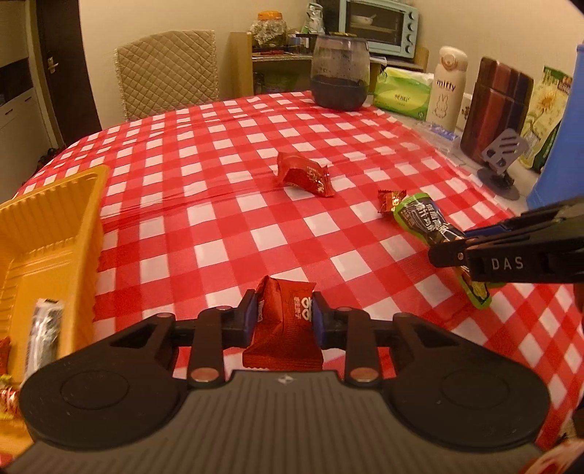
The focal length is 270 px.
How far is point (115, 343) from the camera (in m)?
0.07
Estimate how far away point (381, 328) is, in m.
0.09
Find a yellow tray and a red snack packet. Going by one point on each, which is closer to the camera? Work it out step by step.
Yellow tray: pixel (51, 232), depth ≈ 22.8 cm
Red snack packet: pixel (296, 170), depth ≈ 28.3 cm
Comparison: 22.8 < 28.3
Closer to the camera: yellow tray
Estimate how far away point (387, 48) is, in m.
1.02
